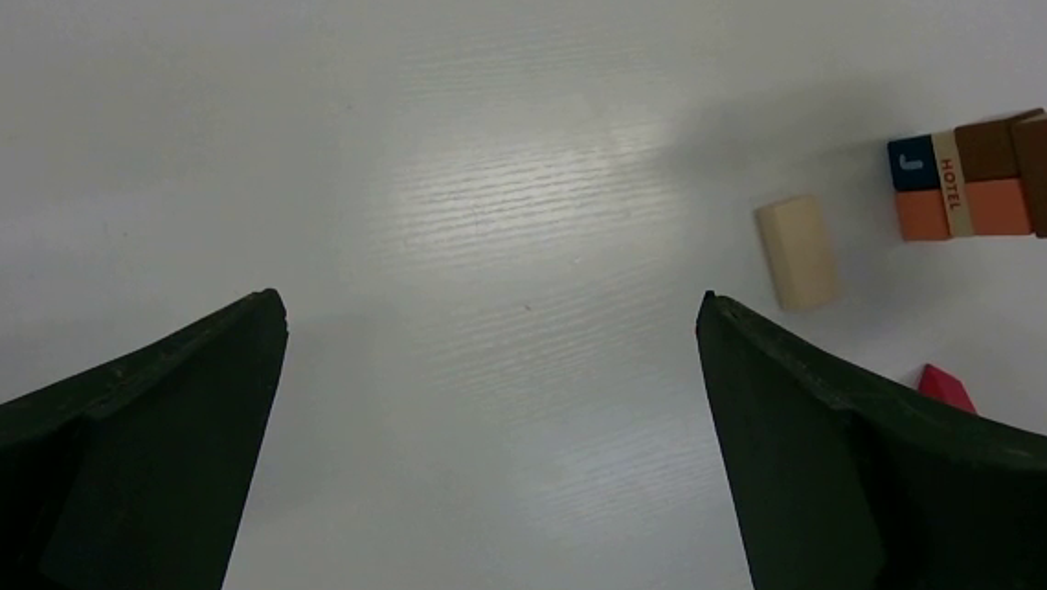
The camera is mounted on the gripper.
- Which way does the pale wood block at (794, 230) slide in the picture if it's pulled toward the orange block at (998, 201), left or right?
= right
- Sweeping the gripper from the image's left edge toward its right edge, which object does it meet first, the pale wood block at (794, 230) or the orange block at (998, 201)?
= the pale wood block
